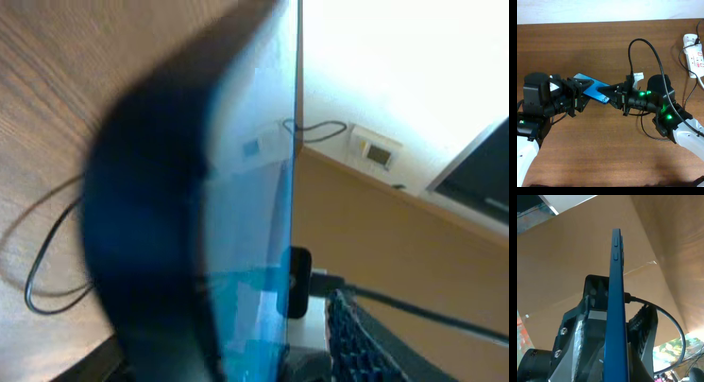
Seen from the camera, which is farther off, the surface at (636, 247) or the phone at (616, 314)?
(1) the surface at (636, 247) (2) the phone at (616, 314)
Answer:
1
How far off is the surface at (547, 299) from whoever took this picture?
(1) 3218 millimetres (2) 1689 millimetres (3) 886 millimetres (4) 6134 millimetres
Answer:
3
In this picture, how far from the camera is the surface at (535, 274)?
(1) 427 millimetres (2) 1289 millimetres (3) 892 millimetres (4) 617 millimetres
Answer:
3
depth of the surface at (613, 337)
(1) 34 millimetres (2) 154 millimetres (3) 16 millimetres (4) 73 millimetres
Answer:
4
